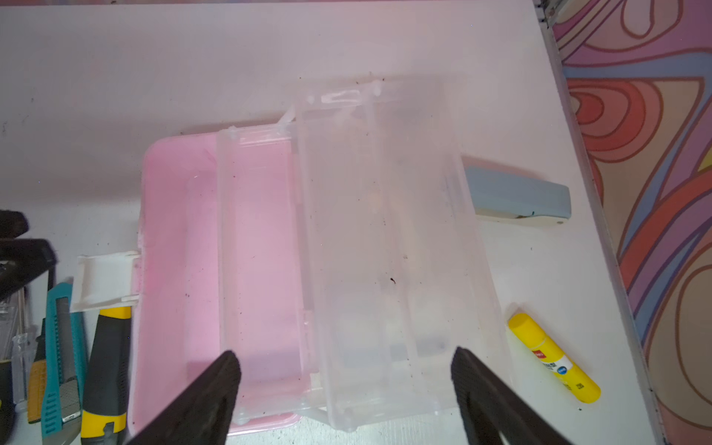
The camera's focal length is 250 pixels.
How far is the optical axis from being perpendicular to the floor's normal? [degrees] 75°
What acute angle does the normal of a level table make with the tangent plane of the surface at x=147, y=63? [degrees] 90°
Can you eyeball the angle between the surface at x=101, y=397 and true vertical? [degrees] 87°
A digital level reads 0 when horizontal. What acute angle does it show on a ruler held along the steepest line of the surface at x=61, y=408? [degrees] 22°
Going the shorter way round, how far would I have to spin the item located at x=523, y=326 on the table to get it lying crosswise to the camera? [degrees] 47°
